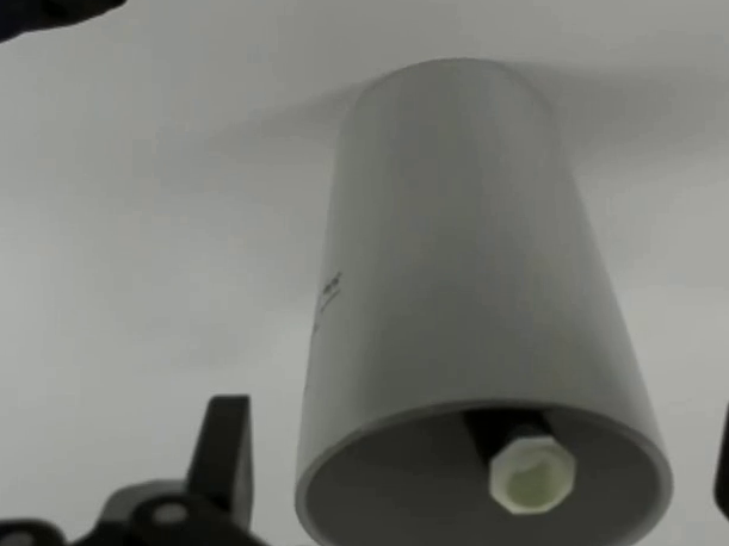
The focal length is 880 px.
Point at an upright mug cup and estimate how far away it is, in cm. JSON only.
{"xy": [455, 273], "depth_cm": 19.7}
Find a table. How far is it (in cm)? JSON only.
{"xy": [37, 464], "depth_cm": 44.4}
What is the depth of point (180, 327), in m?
0.358
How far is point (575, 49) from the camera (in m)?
0.255
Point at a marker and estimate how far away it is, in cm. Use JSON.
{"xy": [532, 473], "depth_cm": 16.6}
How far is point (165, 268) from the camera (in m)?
0.332
